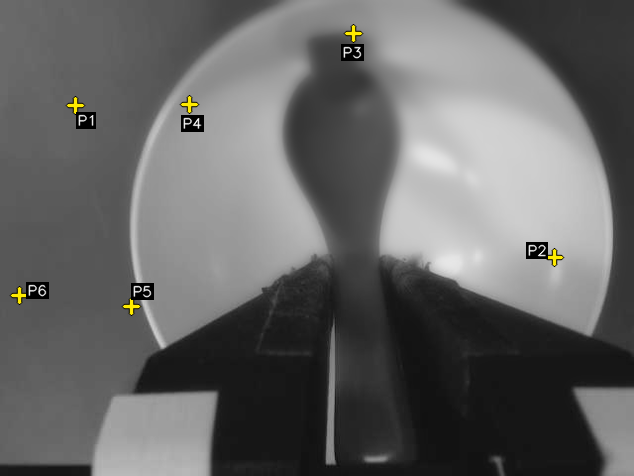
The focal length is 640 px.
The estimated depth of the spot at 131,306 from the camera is 291 millimeters.
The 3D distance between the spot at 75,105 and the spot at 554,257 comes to 203 millimeters.
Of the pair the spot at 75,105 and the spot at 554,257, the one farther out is the spot at 75,105.
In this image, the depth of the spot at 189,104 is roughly 211 millimeters.
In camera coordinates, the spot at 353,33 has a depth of 209 millimeters.
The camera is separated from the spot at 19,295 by 299 millimeters.
